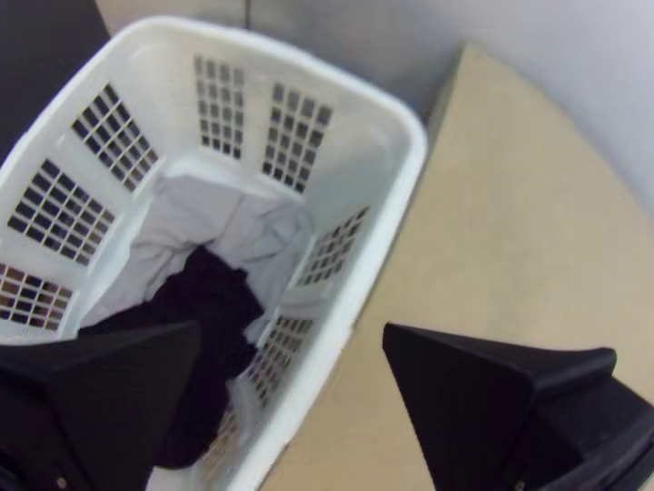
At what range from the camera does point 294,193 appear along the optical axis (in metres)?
0.501

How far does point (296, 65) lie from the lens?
0.302 metres

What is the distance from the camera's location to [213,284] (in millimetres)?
443

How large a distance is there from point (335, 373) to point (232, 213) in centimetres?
34.5

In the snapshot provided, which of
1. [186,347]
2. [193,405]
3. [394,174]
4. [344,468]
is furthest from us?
[193,405]

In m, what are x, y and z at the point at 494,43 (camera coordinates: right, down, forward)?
(0.280, -0.320, 0.373)

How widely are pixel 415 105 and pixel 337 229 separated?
334mm

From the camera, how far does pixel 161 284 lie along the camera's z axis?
17.15 inches

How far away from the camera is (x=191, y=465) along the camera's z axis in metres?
0.320

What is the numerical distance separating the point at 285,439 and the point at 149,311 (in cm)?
32.2

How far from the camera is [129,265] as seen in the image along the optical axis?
42.8 cm

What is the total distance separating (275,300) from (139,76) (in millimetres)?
390

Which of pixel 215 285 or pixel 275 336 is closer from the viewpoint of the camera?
pixel 275 336

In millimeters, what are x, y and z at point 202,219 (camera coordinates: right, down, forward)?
(-198, -42, 470)

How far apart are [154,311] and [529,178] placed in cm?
54.8

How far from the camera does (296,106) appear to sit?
0.352 m

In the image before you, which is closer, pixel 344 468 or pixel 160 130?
pixel 344 468

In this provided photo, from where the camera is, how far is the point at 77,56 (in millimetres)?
575

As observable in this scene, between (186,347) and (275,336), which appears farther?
(275,336)

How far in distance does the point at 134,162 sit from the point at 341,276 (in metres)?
0.392

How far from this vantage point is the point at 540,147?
34.6 centimetres

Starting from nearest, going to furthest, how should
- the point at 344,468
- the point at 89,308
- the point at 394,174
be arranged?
the point at 344,468 → the point at 394,174 → the point at 89,308

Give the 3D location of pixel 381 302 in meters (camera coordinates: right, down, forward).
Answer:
(0.045, 0.046, 0.249)
